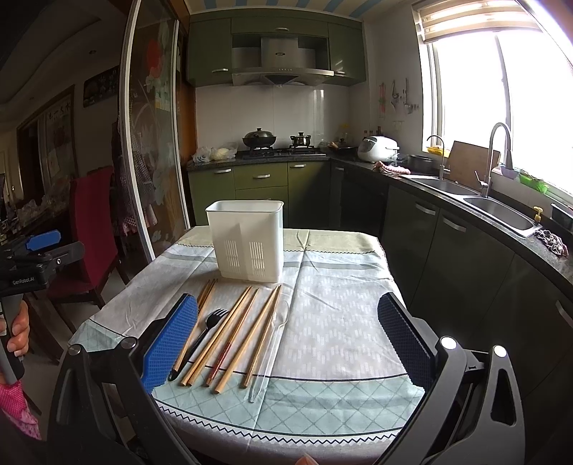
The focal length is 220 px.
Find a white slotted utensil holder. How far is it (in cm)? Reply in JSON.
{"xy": [249, 240], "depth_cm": 41.2}
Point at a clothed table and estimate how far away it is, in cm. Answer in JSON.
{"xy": [340, 322], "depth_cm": 34.7}
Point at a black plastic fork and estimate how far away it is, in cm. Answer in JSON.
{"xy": [200, 336], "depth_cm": 31.5}
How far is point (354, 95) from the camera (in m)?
2.010
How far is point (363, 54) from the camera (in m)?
1.591
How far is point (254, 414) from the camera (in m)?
0.206
